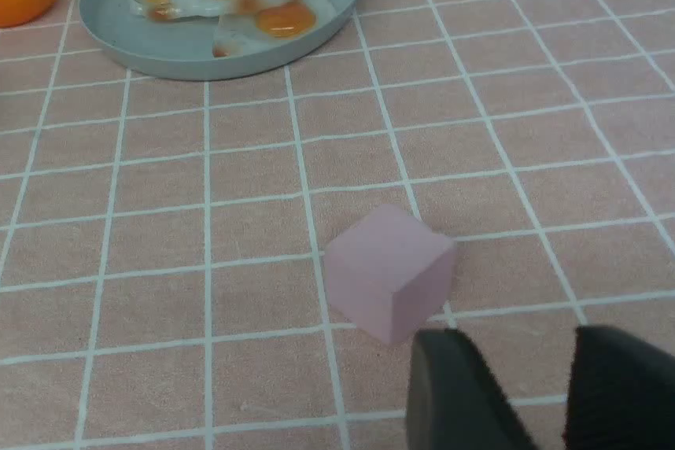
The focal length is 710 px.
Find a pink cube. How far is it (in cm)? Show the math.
Position in the image: (387, 259)
Endpoints: (333, 240), (442, 305)
Apparent span = √((442 - 333)² + (305 - 240)²) = 127 px
Actual span ≈ 5.0 cm
Distance = focal length · actual span / apparent span = 710 · 5.0 / 127 = 28.0 cm
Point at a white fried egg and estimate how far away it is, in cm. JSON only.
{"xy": [247, 33], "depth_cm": 44.0}
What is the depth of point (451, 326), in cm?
27.5
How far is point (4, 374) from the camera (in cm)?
28.5
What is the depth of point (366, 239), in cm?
26.6
